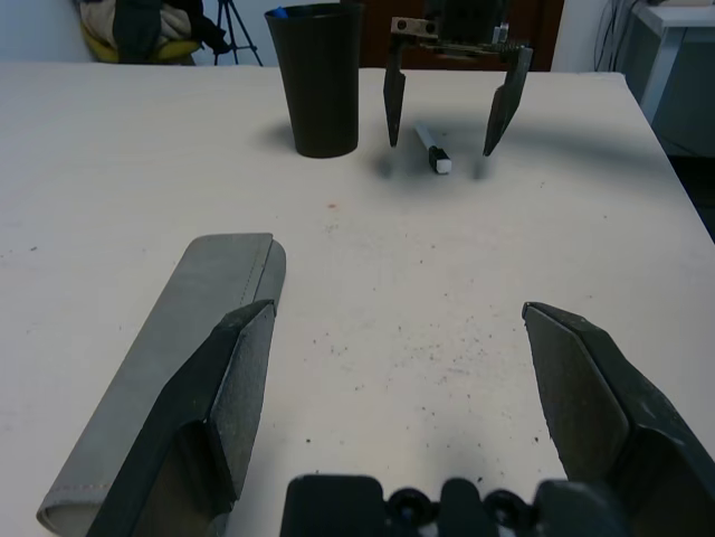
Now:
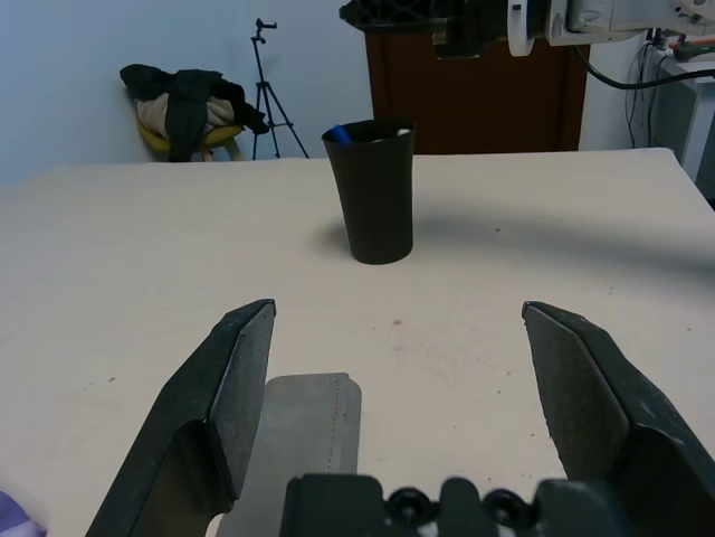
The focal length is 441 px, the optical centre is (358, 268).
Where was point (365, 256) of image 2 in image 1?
[309, 149]
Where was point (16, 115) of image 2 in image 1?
out of view
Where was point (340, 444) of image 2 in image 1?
[255, 294]
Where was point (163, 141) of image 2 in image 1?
[111, 51]
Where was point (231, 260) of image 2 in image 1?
[170, 151]
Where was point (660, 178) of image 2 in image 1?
[610, 97]
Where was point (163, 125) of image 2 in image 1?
[111, 33]
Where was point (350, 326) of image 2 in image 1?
[285, 209]
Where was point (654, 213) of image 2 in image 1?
[598, 125]
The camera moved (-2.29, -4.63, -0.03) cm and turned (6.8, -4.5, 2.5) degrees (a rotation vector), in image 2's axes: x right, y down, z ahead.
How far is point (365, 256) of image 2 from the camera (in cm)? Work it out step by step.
In image 1: (309, 149)
Lens distortion: small
With the camera's turn undone = (309, 149) rotated by (-6.8, 4.5, -2.5) degrees = (341, 206)
Parallax in y = 206 - 256 = -50 px
Pixels from centre = 206 - 268 = -62 px
Depth = (focal length × move down - pixels from centre × move ahead) / parallax = (441 × (-4.63) - (-62) × (-0.03)) / (-50) = (-2041.83 - 1.86) / (-50) = -2043.69 / (-50) = 40.9 cm
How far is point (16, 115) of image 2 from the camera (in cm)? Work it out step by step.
In image 1: out of view, so can't triangulate
Estimated depth ≈ 130.0 cm
